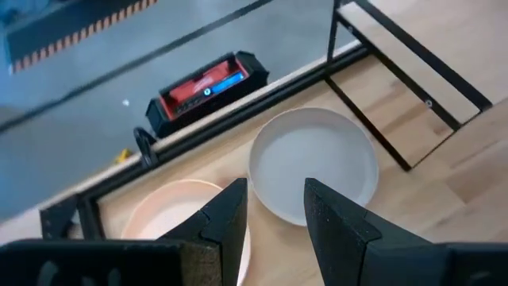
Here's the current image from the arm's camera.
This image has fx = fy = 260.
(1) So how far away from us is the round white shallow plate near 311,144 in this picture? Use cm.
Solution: 40.8 cm
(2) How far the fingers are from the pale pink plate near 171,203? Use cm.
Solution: 32.6 cm
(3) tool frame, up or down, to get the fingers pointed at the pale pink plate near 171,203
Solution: Down
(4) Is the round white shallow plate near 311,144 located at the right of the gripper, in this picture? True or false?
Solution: True
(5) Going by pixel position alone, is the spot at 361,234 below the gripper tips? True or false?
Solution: True
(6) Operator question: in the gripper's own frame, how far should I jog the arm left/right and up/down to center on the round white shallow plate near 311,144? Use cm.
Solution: 7.7 cm to the right, then 8.2 cm down
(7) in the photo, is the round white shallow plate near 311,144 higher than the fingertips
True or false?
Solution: True
